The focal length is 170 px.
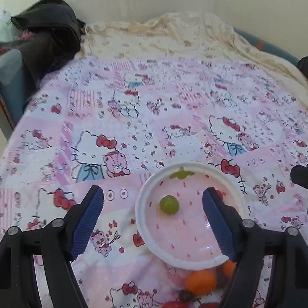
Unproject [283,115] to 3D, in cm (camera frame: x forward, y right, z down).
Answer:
(49.0, 49.5, -14.1)

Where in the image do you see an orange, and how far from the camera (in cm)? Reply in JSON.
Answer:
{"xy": [229, 267], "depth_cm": 19.2}

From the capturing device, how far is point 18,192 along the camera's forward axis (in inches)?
8.74

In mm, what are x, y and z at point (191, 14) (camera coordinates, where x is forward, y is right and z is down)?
(1043, 322, -1181)

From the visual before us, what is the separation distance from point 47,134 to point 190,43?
1092mm

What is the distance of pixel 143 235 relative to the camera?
0.226m

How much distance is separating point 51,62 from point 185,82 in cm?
66.2

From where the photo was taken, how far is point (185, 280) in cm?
19.9

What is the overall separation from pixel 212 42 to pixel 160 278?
4.452ft

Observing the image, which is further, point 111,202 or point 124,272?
point 111,202

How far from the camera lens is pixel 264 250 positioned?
5.3 centimetres

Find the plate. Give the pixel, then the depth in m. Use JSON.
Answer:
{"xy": [148, 189], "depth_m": 0.283}

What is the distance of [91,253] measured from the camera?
21.1cm

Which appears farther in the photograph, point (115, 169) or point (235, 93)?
point (235, 93)

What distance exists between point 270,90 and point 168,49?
61.8 centimetres

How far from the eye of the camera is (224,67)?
2.409 feet

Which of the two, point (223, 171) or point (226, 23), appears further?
point (226, 23)

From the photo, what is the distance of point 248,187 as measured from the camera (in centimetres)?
30.6

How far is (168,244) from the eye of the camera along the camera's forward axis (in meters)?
0.238
